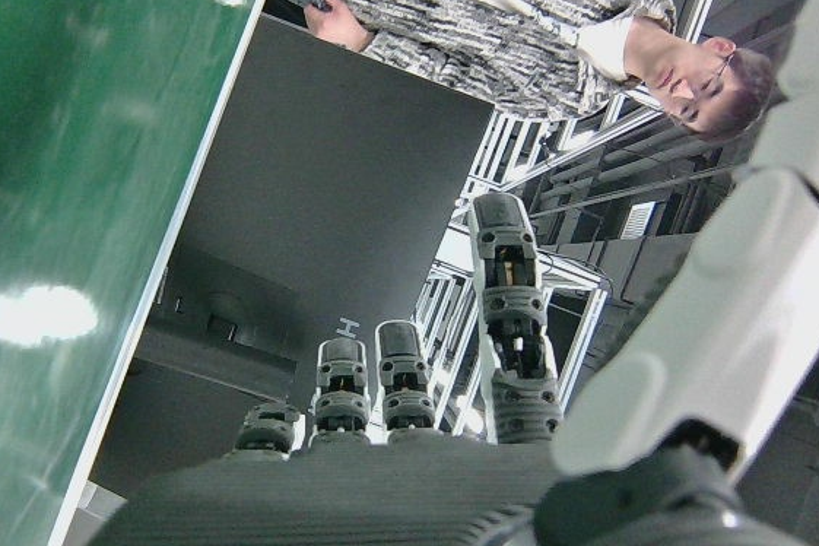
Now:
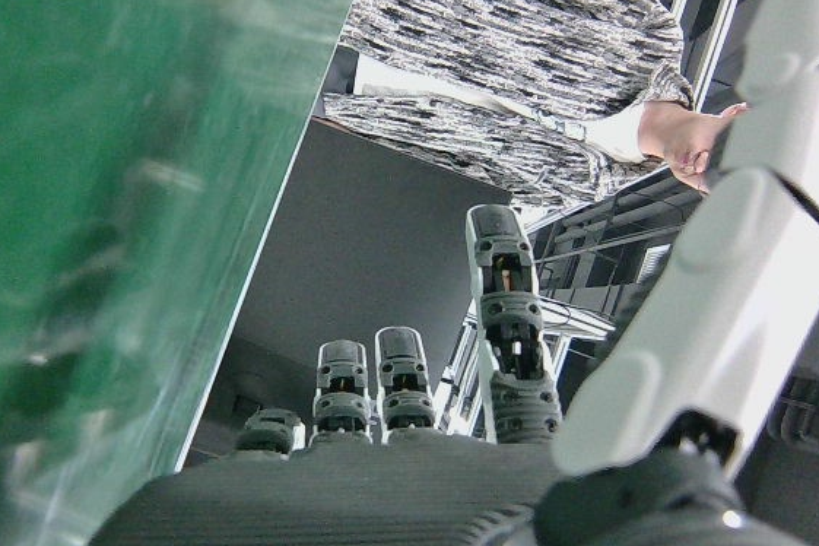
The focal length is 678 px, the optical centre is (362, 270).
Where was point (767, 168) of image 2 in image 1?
moved
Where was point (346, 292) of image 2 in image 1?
[319, 207]
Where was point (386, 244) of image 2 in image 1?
[360, 157]
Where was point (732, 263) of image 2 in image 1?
moved
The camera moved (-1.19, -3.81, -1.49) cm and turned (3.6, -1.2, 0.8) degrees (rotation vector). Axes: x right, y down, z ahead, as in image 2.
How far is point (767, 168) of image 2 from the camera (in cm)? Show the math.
Match in image 1: it moved, so can't triangulate
Estimated depth ≈ 7.3 cm
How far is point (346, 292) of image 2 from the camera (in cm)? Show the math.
Match in image 1: (319, 207)
Lens distortion: small
Without the rotation = (319, 207) rotated by (-3.6, 1.2, -0.8) degrees = (333, 250)
Parallax in y = 250 - 292 = -42 px
Pixels from centre = 250 - 270 = -20 px
Depth = (focal length · move down - pixels from centre · move ahead) / parallax = (678 · (-3.81) - (-20) · (-1.49)) / (-42) = (-2583.18 - 29.8) / (-42) = -2612.98 / (-42) = 62.2 cm
